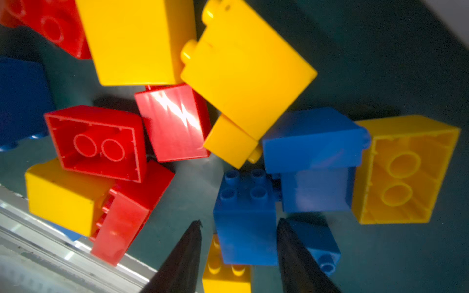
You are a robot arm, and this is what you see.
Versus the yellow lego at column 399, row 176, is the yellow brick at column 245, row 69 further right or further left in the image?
left
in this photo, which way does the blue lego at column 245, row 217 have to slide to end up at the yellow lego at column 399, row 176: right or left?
right
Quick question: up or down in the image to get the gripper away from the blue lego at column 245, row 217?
down
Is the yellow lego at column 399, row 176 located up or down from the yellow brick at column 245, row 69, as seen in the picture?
down
